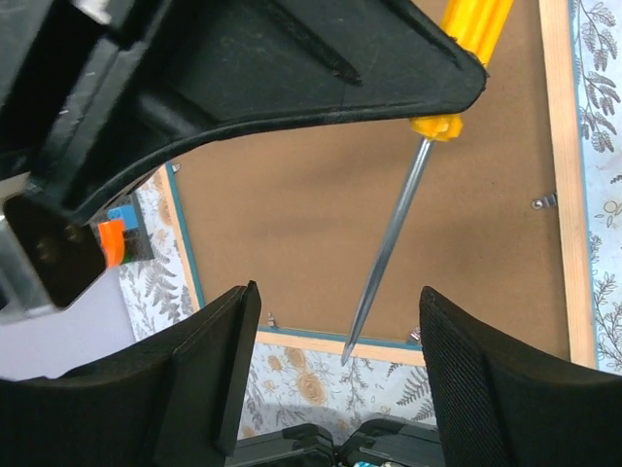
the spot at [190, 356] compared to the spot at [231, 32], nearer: spot at [190, 356]
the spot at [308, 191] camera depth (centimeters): 38.9
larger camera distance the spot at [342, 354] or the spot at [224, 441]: spot at [342, 354]
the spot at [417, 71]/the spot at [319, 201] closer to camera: spot at [417, 71]
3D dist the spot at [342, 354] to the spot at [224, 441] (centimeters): 31.3
